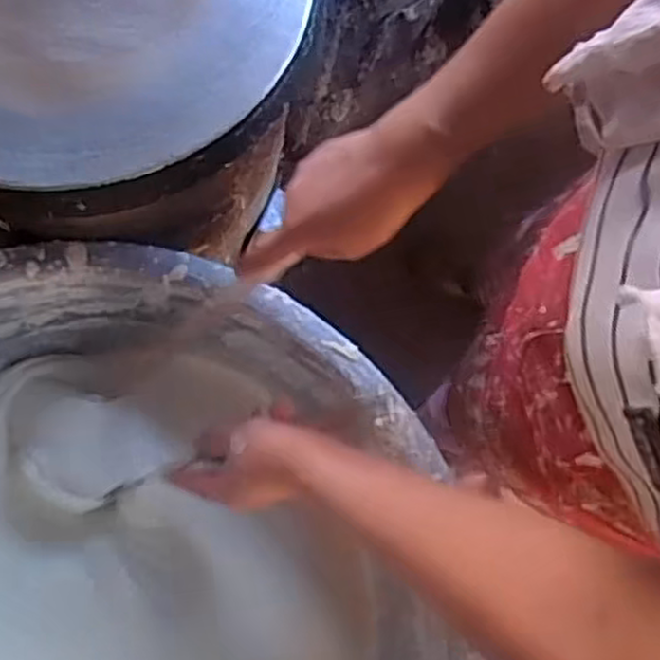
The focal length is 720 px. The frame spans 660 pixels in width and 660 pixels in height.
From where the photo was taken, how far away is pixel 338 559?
26.23 inches

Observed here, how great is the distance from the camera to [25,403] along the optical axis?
616 millimetres

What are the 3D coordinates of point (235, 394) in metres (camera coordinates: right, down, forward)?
(-0.083, 0.053, 0.627)

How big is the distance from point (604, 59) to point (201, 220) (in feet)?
1.269

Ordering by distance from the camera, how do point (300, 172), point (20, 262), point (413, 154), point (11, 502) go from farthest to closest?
point (11, 502) → point (20, 262) → point (300, 172) → point (413, 154)

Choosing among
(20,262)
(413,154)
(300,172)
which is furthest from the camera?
(20,262)

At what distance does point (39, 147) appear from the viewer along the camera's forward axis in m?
0.451

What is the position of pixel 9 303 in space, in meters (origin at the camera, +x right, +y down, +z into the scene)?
(-0.255, -0.020, 0.548)

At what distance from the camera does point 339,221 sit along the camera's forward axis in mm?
441

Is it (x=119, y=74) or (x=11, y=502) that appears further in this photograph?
(x=11, y=502)

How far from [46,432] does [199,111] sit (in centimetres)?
29.9

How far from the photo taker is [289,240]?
1.504ft

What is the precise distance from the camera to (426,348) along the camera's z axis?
134.7cm

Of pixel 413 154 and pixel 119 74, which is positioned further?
pixel 119 74

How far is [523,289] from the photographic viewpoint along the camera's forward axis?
58.1 cm

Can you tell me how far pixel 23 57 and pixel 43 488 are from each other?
343 mm

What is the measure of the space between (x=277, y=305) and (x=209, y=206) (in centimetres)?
10.6

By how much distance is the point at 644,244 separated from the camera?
295mm

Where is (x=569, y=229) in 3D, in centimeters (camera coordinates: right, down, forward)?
(16.5, -7.5, 53.8)

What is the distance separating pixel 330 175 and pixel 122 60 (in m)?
0.173

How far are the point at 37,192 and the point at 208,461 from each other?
0.238 meters

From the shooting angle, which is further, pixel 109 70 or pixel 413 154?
pixel 109 70

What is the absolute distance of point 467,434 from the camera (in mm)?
771
